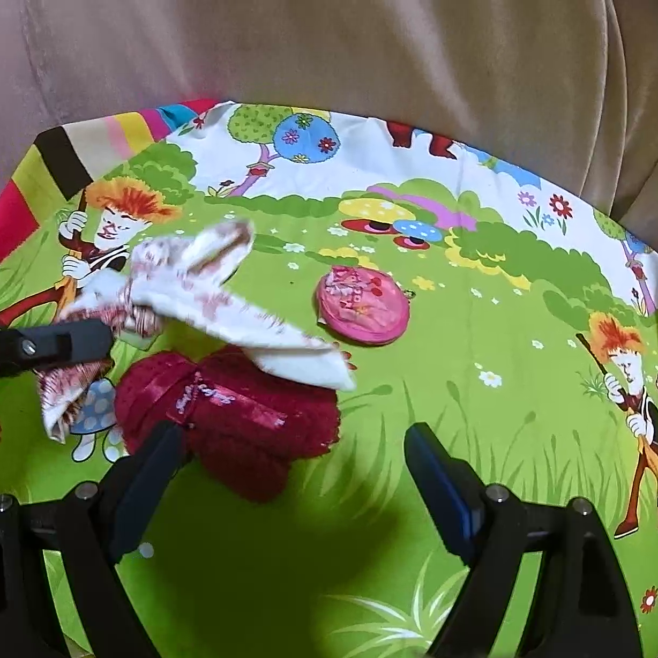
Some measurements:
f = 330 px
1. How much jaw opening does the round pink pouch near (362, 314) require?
0.074 m
